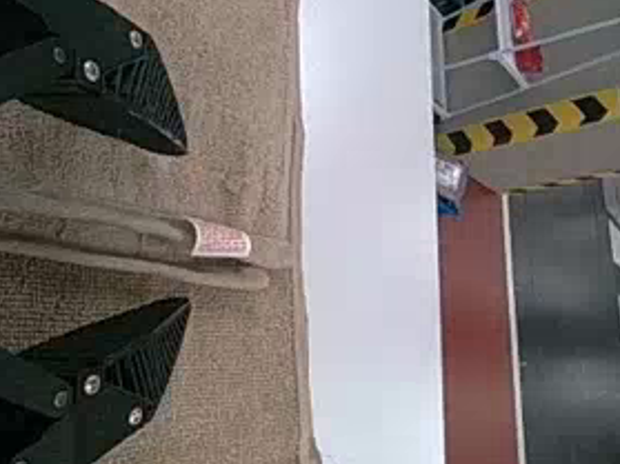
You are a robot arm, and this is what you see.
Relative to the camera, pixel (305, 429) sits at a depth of 10 inches.
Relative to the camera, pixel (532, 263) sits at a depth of 127 inches.
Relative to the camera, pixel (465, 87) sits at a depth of 85 inches.
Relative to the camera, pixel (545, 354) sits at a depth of 125 inches.
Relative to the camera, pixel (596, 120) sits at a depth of 71 inches.
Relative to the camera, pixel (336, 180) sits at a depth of 13 inches.
